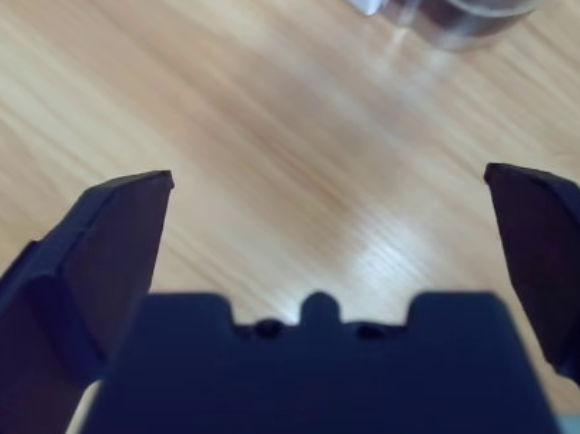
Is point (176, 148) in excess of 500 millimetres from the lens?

no

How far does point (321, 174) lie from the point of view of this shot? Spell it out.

two hundred forty-nine millimetres

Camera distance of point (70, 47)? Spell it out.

two hundred fifty-six millimetres

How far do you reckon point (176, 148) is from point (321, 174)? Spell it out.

eighty-seven millimetres

